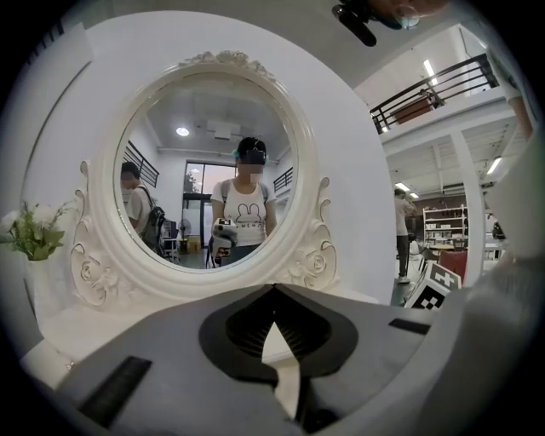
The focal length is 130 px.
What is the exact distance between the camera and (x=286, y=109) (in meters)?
0.321

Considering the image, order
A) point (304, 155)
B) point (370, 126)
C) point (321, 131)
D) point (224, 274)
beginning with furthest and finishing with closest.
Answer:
point (370, 126) → point (321, 131) → point (304, 155) → point (224, 274)

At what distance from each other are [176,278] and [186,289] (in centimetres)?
2.7

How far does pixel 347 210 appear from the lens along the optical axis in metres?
0.424

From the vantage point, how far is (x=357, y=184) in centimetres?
46.8

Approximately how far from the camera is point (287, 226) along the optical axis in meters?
0.279

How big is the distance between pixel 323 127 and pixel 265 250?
48.8 cm

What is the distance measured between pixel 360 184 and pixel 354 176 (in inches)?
1.93

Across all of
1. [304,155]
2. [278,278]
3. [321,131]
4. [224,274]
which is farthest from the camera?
[321,131]

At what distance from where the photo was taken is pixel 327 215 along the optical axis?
33.9 cm

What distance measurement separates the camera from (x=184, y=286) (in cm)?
18.1

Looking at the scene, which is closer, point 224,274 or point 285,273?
point 224,274

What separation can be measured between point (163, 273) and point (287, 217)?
27.0 cm

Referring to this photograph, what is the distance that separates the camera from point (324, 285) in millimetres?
313

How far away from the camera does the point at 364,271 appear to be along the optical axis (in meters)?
0.457

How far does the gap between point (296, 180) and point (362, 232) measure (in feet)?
1.194

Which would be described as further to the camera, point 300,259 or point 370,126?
point 370,126

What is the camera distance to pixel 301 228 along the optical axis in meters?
0.284

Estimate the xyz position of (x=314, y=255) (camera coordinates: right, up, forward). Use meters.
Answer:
(0.097, -0.090, 0.292)

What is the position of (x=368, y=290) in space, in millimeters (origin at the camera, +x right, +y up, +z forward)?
(438, -336, 469)

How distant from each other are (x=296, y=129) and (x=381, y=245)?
661mm

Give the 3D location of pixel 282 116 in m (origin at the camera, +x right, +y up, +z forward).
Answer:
(0.027, 0.318, 0.338)
